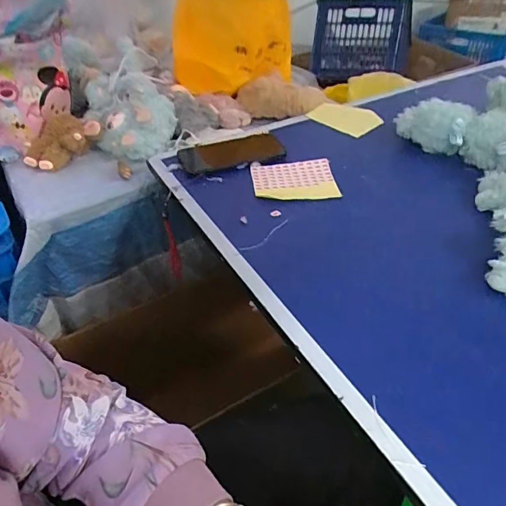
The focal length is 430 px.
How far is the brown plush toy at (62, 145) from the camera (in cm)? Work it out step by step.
Edge pixels: (23, 162), (100, 125)
True size: about 14.6 cm
Apparent size = sqrt((100 - 23)^2 + (162 - 125)^2) = 85 px
Depth = focal length * true size / apparent size = 430 * 14.6 / 85 = 73.9 cm
